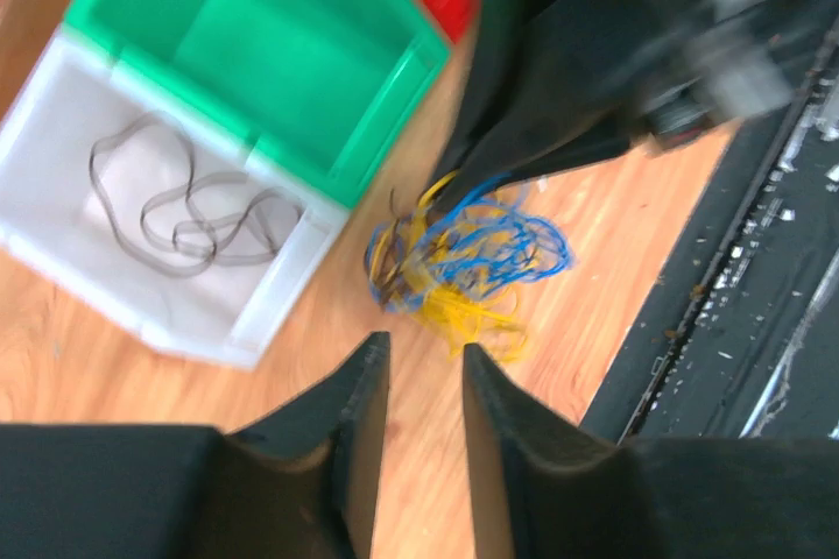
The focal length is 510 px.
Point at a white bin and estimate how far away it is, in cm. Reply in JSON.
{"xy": [206, 317], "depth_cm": 33.8}
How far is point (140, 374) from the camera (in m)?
0.36
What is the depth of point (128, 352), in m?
0.36
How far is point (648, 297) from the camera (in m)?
0.35
